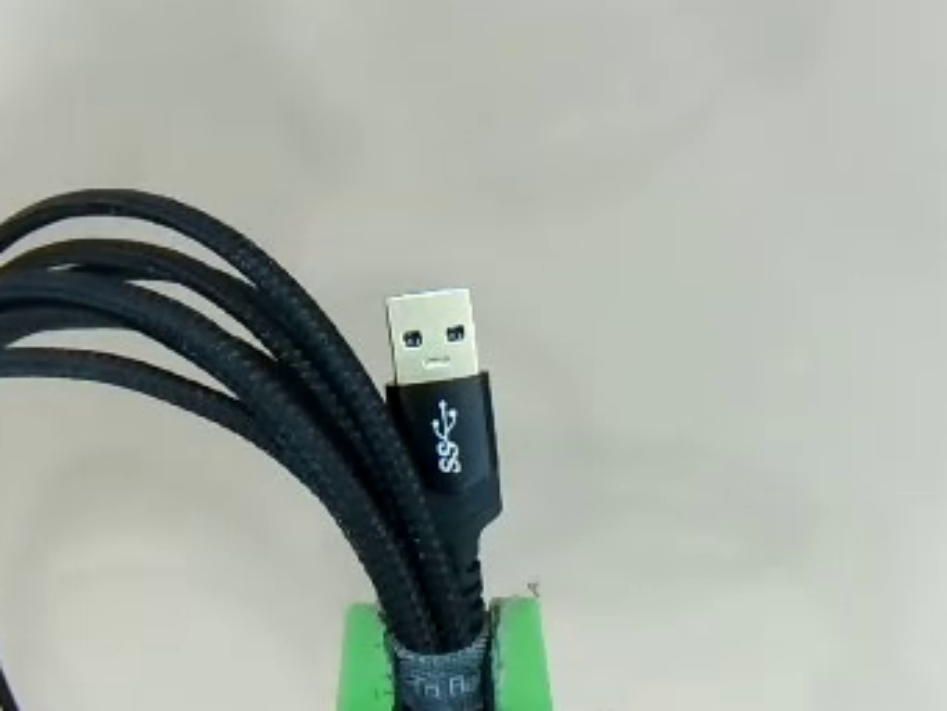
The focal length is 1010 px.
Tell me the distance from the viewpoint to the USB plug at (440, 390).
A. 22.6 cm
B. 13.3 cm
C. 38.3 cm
B
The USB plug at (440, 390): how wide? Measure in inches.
0.5 in
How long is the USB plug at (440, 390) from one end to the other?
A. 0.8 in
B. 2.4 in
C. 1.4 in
C
